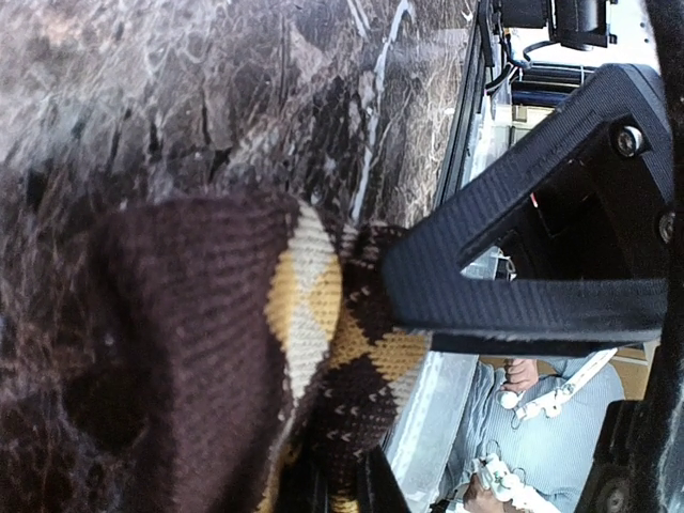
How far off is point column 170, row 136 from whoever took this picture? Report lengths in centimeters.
Approximately 5 centimeters.

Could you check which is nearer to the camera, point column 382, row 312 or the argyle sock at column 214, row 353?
Closer: the argyle sock at column 214, row 353

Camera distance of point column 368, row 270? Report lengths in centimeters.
I'd estimate 9 centimeters.

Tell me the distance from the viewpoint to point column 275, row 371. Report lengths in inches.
Depth: 3 inches.

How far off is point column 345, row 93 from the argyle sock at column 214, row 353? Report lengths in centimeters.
~8 centimeters

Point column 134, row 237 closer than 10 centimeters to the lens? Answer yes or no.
yes

